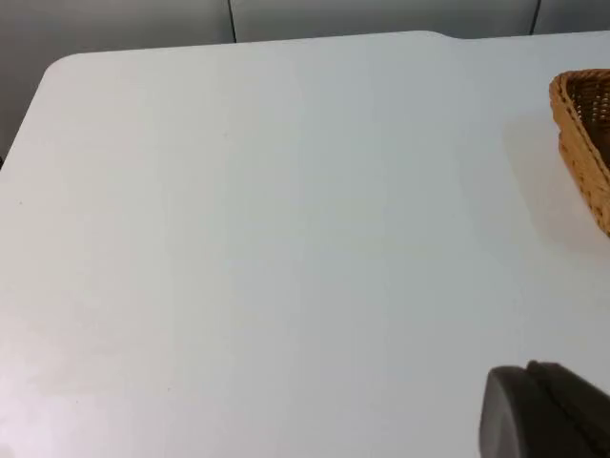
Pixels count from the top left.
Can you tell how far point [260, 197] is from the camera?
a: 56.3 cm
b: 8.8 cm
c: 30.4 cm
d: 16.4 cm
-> a
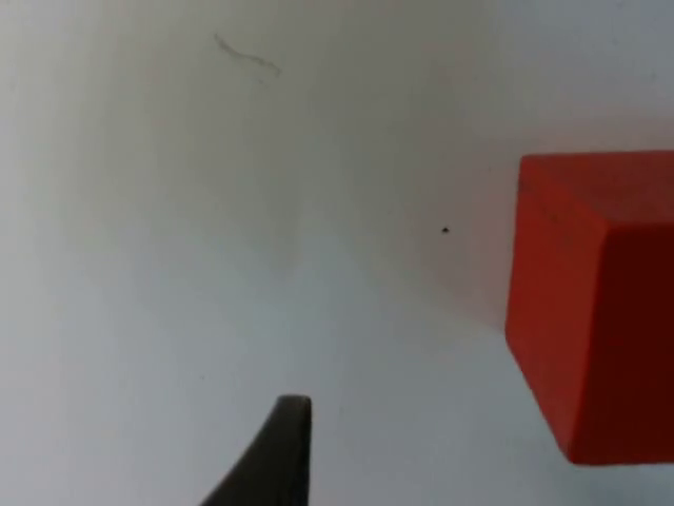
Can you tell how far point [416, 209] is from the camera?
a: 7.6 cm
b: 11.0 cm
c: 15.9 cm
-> c
